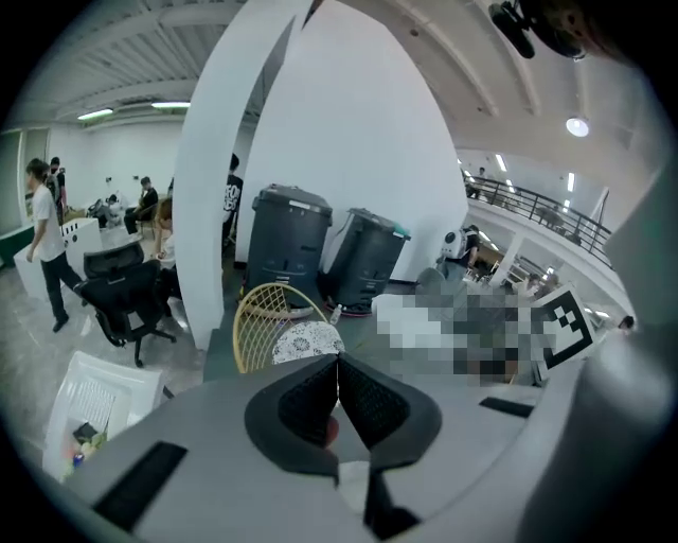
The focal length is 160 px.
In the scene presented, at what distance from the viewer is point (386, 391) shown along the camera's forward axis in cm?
6.4

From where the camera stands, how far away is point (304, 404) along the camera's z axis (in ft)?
0.23

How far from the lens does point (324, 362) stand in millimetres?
96

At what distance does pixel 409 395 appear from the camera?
0.184 ft

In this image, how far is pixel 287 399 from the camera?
0.199 ft

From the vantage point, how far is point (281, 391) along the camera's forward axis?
2.38 inches

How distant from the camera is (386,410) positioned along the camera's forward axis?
0.06 metres

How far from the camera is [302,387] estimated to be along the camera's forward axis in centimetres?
7.0

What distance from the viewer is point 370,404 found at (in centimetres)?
7.4
